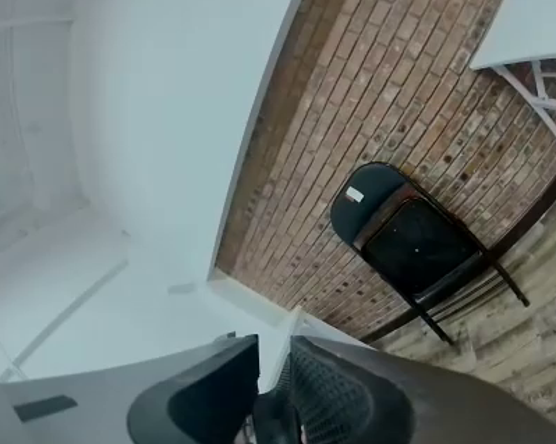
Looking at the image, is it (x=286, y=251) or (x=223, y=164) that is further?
(x=286, y=251)

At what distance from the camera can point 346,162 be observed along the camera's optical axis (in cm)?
89.6

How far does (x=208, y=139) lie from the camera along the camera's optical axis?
0.92 m

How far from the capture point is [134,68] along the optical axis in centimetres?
83.9

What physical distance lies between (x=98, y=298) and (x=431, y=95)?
2.25 metres

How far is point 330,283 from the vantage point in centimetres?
128.3

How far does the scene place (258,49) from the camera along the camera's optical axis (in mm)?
655

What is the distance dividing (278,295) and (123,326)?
3.784 feet

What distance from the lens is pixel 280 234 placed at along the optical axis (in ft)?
4.07

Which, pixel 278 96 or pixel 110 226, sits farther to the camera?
pixel 110 226

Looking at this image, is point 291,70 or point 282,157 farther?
point 282,157

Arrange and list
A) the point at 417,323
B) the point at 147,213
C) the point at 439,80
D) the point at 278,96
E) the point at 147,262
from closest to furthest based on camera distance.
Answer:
the point at 439,80 → the point at 278,96 → the point at 417,323 → the point at 147,213 → the point at 147,262

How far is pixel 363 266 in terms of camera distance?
113.1 cm

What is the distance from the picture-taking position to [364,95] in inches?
28.99

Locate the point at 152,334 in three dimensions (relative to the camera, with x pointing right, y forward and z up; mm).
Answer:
(-854, 1187, -766)

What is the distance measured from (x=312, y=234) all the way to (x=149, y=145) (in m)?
1.06

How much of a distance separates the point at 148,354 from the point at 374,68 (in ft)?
6.32

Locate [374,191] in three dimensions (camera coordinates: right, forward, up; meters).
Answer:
(0.406, 0.849, 0.132)

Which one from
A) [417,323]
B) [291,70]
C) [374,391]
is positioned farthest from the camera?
[417,323]

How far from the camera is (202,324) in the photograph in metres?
1.35

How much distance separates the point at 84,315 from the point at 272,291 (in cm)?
141.4

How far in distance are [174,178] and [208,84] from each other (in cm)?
56.6

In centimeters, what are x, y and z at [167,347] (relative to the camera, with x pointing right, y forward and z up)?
(-73.2, 116.5, -83.4)
